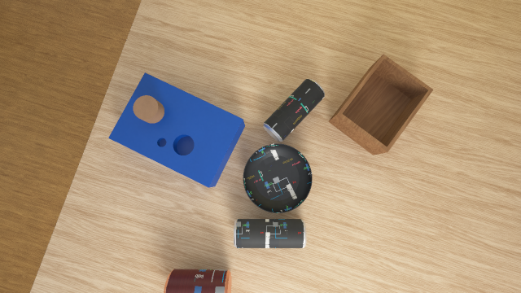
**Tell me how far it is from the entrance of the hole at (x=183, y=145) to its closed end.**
0.8in

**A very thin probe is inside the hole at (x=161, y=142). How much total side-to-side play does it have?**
0.7in

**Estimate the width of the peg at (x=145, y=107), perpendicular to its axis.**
1.7in

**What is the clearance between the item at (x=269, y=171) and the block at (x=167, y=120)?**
1.6in

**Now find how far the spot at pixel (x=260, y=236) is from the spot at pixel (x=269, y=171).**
5.1in

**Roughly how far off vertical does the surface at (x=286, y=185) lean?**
90 degrees

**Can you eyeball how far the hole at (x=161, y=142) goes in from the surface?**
0.4in

